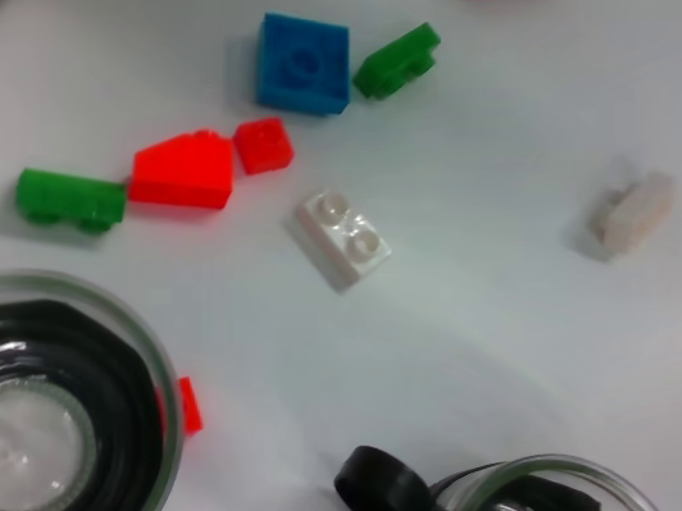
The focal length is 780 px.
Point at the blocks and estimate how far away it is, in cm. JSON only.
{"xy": [304, 62], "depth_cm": 27.7}
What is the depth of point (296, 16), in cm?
29.3
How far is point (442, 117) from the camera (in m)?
0.294
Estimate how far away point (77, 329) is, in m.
0.202
